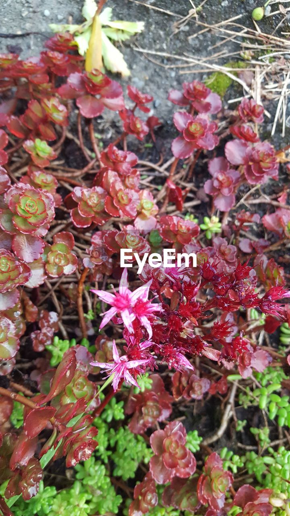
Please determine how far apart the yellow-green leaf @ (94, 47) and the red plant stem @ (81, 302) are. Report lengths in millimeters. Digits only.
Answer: 99
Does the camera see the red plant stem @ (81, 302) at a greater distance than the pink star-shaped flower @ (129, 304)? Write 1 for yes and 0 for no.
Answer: 1
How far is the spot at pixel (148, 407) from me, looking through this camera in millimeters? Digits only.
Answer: 155
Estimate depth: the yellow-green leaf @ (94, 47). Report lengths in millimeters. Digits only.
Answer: 184
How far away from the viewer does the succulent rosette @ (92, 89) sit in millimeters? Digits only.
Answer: 169
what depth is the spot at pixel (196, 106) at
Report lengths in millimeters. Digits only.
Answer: 181
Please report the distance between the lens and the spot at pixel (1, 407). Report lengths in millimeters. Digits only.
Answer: 139
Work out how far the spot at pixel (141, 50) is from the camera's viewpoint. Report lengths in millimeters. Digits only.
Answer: 203
